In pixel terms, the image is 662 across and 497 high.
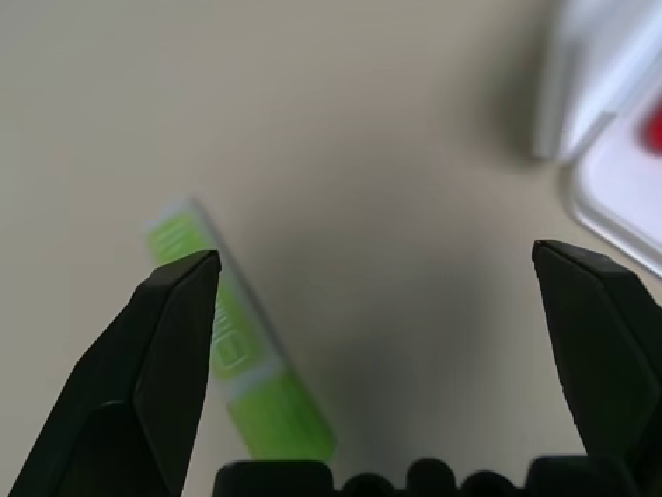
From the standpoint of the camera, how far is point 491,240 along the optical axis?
0.20 meters

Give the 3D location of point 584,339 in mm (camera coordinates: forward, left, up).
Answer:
(100, -46, -17)

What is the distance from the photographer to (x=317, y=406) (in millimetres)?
199

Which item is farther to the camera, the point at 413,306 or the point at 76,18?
the point at 76,18

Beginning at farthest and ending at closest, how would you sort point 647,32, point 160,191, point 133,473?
point 160,191 > point 647,32 > point 133,473

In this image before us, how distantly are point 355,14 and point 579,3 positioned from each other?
12.8 centimetres

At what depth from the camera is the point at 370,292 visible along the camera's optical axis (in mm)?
204

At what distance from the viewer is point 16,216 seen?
23.6cm

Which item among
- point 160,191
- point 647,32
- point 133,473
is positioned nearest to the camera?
point 133,473

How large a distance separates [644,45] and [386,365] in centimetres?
14.1

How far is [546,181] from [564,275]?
99 mm

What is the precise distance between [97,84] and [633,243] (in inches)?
8.82

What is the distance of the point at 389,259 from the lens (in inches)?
8.06

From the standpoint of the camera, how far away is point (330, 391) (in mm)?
200

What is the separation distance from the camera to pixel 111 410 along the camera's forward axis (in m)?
0.07

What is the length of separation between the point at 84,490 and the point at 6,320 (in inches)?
7.42

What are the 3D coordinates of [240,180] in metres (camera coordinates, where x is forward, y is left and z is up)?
(0.221, 0.036, 0.027)

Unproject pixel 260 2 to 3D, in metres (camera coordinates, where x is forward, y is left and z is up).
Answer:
(0.233, 0.030, 0.104)

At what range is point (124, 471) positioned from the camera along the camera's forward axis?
0.262 feet

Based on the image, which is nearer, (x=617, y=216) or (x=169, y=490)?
(x=169, y=490)

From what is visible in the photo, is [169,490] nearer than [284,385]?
Yes

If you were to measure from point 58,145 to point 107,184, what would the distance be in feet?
0.10

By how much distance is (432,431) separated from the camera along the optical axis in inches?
7.52
